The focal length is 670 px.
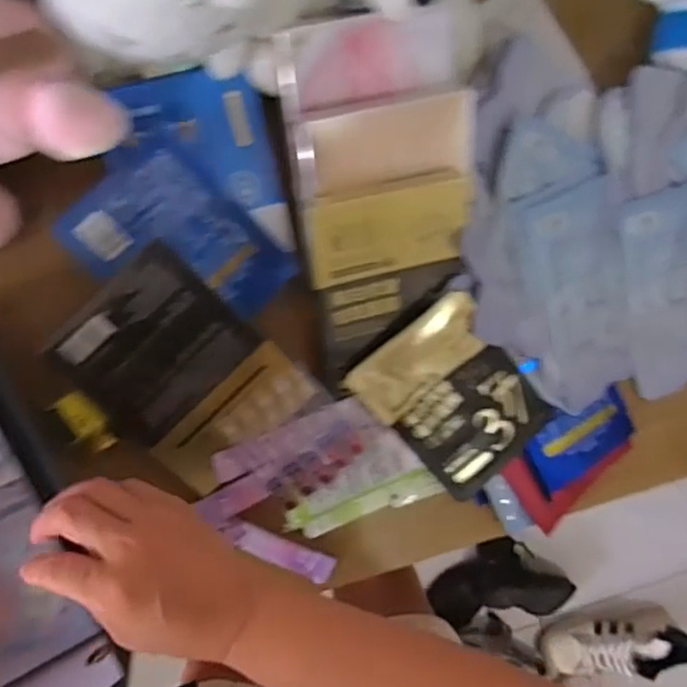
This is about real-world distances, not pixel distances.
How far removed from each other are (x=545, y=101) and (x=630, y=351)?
246 mm

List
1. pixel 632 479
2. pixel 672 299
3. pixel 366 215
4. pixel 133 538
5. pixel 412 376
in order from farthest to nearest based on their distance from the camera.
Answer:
pixel 632 479, pixel 672 299, pixel 412 376, pixel 366 215, pixel 133 538

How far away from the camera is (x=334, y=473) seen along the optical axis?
56.0cm

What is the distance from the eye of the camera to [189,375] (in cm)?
52.0

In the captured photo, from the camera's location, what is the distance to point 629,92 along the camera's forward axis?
592mm

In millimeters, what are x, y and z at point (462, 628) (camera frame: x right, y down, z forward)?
(209, 506, 1227)

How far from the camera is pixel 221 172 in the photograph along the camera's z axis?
509 millimetres

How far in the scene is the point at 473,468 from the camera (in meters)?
0.601

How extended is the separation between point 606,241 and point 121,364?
0.427 m

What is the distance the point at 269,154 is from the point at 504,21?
25.9 cm

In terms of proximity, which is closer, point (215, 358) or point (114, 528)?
point (114, 528)

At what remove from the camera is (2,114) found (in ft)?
1.296

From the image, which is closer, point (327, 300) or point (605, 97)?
point (327, 300)

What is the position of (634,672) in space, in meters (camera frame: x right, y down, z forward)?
(0.511, 0.578, 1.232)

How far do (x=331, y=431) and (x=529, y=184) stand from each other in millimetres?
266

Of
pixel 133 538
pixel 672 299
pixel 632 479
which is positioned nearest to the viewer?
pixel 133 538

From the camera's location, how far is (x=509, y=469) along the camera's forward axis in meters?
0.609

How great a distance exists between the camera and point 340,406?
21.93 inches

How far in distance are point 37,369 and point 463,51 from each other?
41.4 cm

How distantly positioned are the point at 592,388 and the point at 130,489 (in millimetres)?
426

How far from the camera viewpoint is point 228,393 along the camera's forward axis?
1.744 ft

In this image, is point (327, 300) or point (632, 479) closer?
point (327, 300)

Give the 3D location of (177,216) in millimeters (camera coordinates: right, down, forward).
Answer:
(-126, -96, 498)
